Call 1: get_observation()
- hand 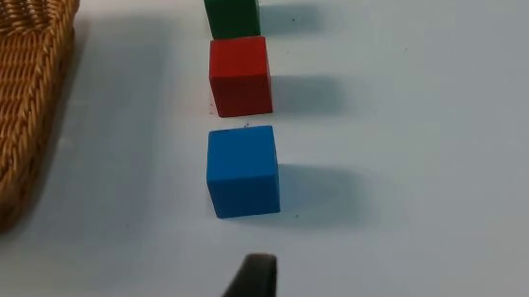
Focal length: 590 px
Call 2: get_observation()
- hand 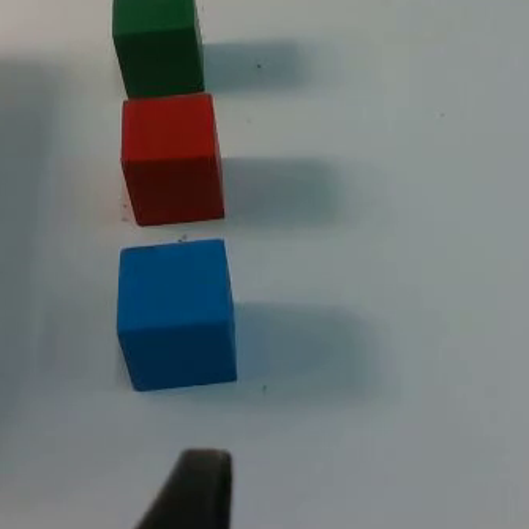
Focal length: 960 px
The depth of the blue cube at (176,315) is 0.413 metres.
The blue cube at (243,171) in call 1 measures 0.049 metres across.
